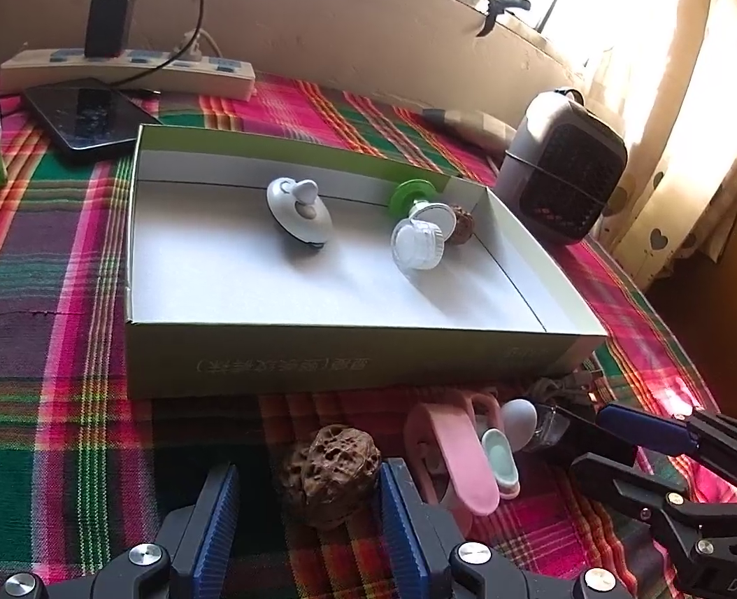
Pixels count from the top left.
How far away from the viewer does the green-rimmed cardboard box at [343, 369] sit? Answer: 5.8 inches
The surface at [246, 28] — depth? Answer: 18.2 inches
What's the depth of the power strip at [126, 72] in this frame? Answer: 12.2 inches
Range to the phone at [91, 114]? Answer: 9.4 inches
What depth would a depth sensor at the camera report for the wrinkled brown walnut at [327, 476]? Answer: 4.2 inches
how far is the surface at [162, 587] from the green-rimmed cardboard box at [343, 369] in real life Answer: 3.8 inches
